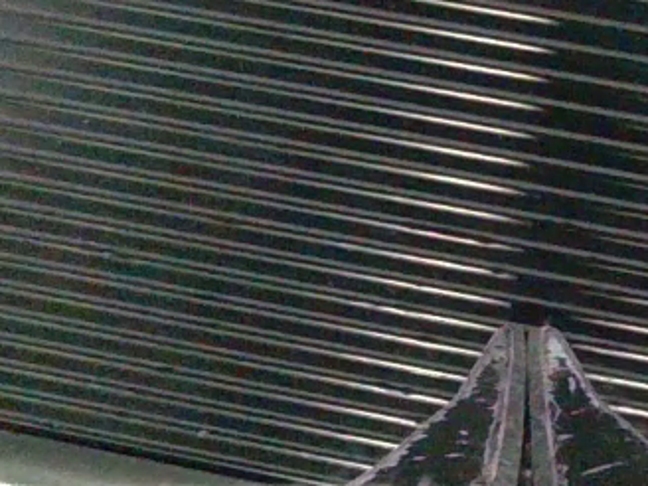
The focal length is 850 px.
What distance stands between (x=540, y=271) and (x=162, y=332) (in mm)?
74

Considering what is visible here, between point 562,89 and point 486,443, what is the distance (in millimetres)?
76

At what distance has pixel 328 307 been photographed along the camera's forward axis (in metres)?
0.162

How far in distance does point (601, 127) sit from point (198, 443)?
0.097 m

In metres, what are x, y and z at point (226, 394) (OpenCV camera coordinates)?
(-0.017, 0.029, 0.171)

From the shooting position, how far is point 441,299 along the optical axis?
0.155m

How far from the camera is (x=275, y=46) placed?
15.9 centimetres

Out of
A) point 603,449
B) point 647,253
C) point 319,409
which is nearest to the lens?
point 603,449

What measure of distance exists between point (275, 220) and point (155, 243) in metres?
0.024

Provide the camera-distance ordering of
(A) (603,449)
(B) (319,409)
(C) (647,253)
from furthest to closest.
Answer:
1. (B) (319,409)
2. (C) (647,253)
3. (A) (603,449)

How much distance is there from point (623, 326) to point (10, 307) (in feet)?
0.384

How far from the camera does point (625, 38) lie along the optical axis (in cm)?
14.0

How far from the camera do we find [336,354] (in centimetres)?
16.3

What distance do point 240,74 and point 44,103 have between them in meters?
0.037

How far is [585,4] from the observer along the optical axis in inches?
5.57

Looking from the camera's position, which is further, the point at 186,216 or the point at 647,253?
the point at 186,216

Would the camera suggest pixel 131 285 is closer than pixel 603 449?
No

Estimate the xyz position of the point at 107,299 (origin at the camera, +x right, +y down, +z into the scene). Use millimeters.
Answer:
(-39, 11, 176)

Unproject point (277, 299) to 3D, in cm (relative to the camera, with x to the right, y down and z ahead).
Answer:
(-0.8, 1.1, 16.5)

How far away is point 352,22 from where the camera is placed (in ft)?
0.508

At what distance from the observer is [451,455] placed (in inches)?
3.53

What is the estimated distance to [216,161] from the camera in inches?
6.50
